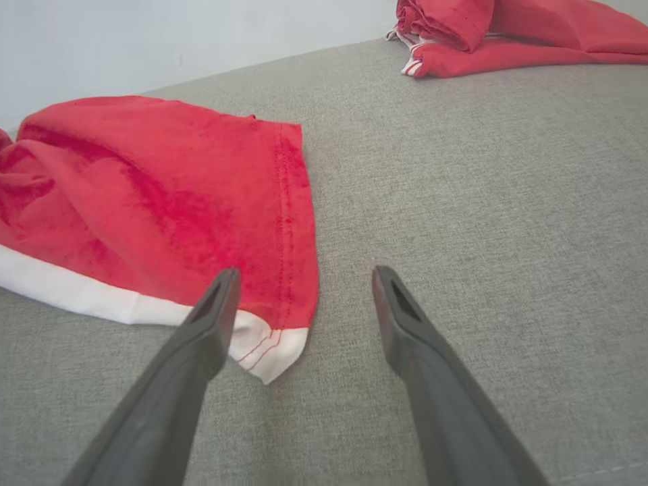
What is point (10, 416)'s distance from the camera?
0.128 metres

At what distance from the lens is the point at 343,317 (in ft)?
0.462

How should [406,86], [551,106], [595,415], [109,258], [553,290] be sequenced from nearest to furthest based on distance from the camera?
1. [595,415]
2. [553,290]
3. [109,258]
4. [551,106]
5. [406,86]

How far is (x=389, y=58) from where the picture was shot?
0.337 meters

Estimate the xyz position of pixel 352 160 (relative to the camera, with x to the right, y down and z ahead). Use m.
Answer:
(0.017, -0.051, 0.211)

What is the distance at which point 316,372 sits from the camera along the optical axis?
12.6cm

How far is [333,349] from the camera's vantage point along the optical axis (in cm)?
13.2

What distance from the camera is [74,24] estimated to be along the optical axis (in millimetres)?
537

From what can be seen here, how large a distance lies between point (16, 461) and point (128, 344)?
2.29 inches

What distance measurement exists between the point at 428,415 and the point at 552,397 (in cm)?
7.4

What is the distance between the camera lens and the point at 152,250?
0.522 ft

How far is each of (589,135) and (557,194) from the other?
0.060 metres

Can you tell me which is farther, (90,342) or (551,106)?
(551,106)

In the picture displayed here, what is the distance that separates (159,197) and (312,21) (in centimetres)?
52.2

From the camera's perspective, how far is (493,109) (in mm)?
230

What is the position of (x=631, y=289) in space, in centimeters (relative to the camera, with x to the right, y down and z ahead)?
(12.4, 1.9, 13.2)

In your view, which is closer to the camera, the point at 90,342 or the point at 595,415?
the point at 595,415

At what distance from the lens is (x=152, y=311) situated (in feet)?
0.497

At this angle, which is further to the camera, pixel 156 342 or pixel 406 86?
pixel 406 86

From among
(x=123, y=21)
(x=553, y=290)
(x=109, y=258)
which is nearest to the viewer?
(x=553, y=290)

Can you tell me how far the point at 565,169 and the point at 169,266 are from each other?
0.691ft

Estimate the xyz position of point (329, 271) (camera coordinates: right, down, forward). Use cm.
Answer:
(0.2, 1.4, 15.7)

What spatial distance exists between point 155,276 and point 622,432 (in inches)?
7.48
